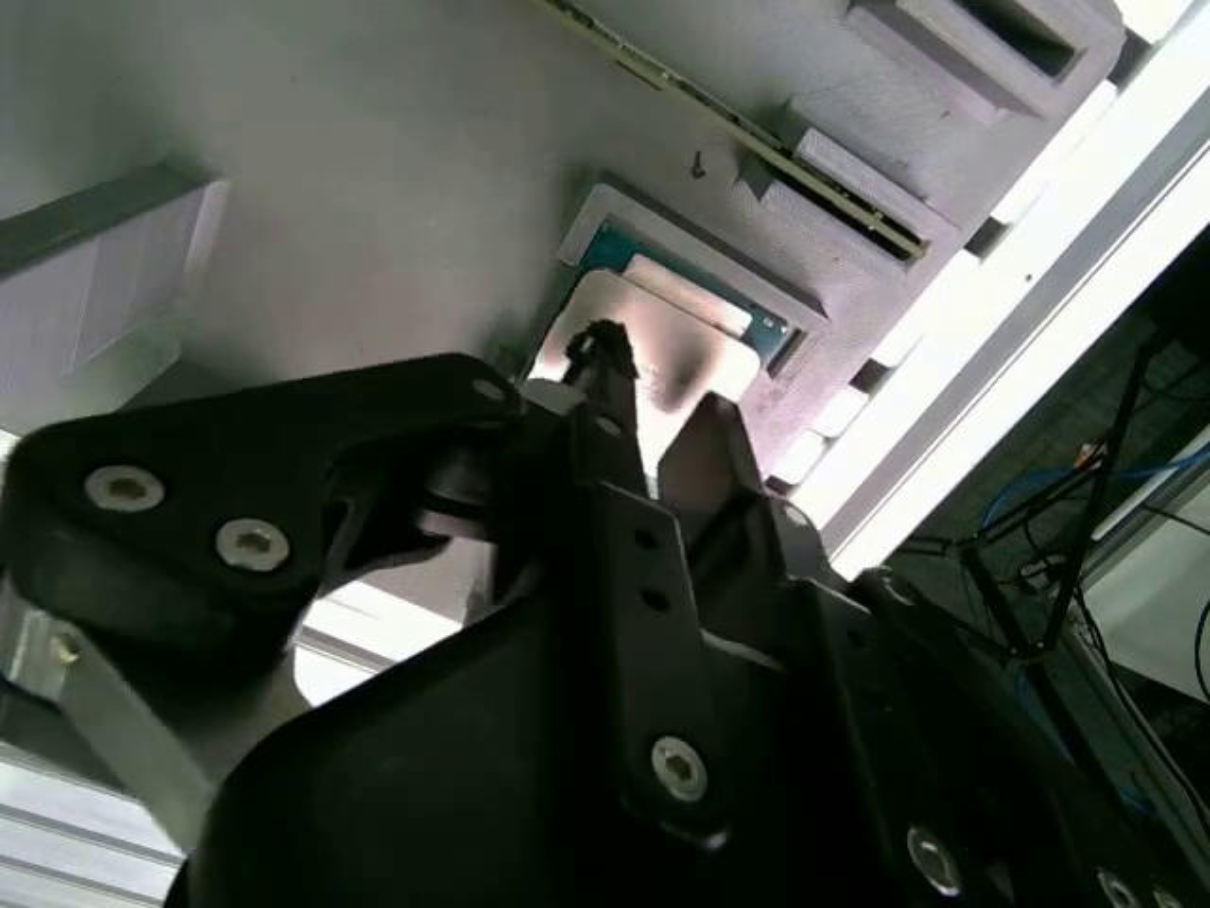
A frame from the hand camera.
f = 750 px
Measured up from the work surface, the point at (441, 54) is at zero millimetres.
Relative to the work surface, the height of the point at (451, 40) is zero millimetres.
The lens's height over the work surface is one hundred sixty-two millimetres.
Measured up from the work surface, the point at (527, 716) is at one hundred seventeen millimetres.
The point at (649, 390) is nineteen millimetres above the work surface.
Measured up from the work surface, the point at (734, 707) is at one hundred eight millimetres.
